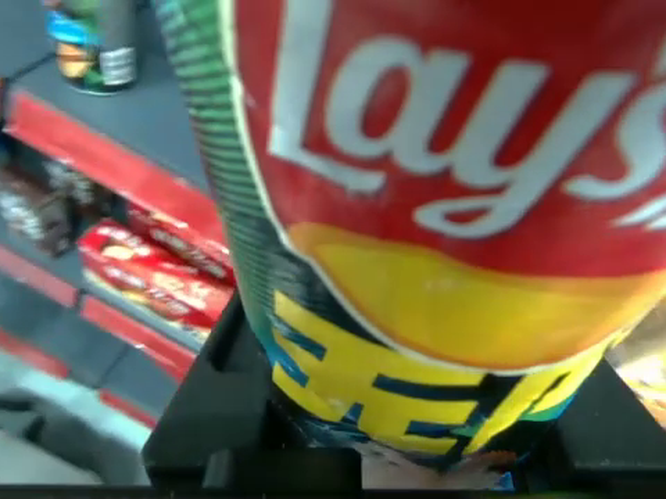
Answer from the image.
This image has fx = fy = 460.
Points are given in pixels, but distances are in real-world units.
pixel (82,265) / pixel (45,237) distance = 73 millimeters
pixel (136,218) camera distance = 728 millimeters
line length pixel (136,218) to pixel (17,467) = 731 millimeters
